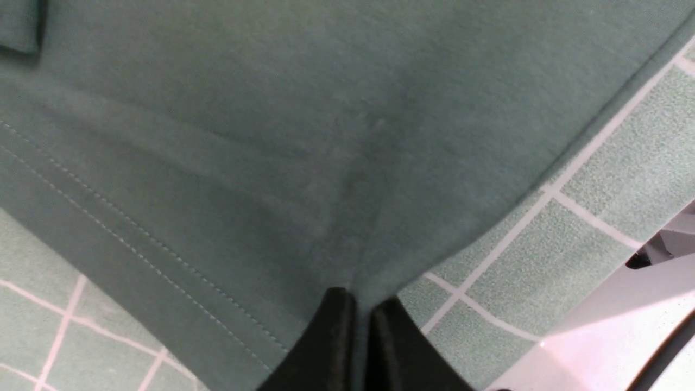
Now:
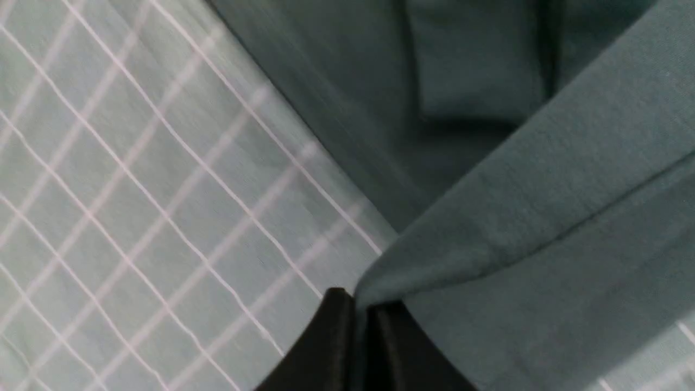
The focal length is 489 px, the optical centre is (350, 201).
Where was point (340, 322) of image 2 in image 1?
on the gripper
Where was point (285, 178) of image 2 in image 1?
out of view
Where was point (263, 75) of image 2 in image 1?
out of view
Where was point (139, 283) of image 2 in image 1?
out of view
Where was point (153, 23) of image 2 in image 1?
out of view
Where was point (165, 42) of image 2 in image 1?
out of view
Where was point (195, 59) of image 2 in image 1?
out of view
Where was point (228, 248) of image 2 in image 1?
out of view
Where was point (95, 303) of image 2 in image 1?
out of view
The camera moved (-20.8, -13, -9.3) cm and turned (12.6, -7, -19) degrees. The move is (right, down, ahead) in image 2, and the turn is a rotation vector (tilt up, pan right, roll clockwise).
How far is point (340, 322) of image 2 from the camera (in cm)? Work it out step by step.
Same point in image 1: it moves with the camera, so can't triangulate
Estimated depth ≈ 9.6 cm
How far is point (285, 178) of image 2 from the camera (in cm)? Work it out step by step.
Same point in image 1: out of view, so can't triangulate
Estimated depth ≈ 29.4 cm
